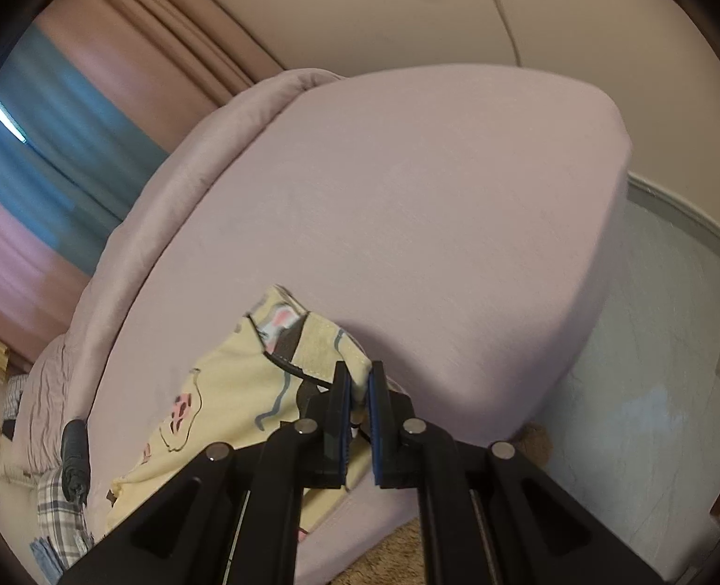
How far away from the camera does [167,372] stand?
0.895ft

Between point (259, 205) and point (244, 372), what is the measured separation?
0.710 ft

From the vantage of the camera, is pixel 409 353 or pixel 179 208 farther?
pixel 179 208

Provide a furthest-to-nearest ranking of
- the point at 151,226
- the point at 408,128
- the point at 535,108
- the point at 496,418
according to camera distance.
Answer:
the point at 151,226, the point at 408,128, the point at 535,108, the point at 496,418

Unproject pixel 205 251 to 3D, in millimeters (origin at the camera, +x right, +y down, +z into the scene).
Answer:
(-217, -58, 358)

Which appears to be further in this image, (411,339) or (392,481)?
(411,339)

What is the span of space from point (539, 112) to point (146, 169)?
143.9 cm

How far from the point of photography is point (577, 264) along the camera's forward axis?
11.5 cm

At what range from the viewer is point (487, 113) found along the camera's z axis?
7.85 inches

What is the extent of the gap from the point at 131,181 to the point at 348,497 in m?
1.453

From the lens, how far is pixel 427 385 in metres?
0.131

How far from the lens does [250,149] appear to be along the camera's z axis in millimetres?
505

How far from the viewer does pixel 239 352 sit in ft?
0.659

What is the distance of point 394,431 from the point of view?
0.252ft

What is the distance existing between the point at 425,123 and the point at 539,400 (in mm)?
248

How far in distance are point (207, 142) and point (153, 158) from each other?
81.6cm

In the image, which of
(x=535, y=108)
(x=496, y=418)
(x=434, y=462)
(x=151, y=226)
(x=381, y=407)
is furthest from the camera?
(x=151, y=226)

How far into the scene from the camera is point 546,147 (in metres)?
0.153

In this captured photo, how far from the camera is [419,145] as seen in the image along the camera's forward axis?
0.723 ft

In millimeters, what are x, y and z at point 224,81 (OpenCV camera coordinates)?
(-639, -997, 956)

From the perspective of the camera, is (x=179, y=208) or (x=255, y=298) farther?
(x=179, y=208)

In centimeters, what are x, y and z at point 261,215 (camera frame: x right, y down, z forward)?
(-11.3, -8.9, 30.6)

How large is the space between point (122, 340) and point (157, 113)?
1.084 m
